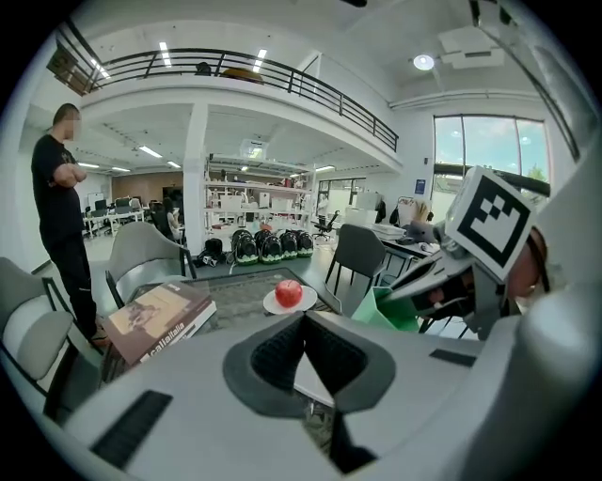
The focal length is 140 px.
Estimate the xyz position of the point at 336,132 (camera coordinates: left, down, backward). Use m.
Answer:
(-0.739, -2.161, -2.428)

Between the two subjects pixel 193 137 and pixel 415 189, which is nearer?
pixel 193 137

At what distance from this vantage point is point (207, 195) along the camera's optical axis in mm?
2176

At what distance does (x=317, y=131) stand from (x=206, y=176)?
214.0 cm

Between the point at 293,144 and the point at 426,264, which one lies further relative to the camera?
the point at 293,144

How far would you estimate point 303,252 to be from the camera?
238.7 cm

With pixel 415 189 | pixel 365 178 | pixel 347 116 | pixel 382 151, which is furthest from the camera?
pixel 365 178

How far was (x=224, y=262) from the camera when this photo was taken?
1903 mm

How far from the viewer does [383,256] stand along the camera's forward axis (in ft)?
3.319

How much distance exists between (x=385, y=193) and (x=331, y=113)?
323.1cm

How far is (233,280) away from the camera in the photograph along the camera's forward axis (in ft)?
1.659

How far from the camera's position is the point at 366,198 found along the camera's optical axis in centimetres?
455.6

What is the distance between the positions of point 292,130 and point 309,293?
328.6 centimetres

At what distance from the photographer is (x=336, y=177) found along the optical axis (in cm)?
589.6

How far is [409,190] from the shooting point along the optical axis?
359.1 centimetres

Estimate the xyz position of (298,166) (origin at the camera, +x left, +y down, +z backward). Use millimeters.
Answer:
(17, -1336, -2429)

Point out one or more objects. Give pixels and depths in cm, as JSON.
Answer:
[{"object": "cup", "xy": [390, 311], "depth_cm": 13.9}]

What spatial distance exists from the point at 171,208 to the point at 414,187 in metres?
5.986
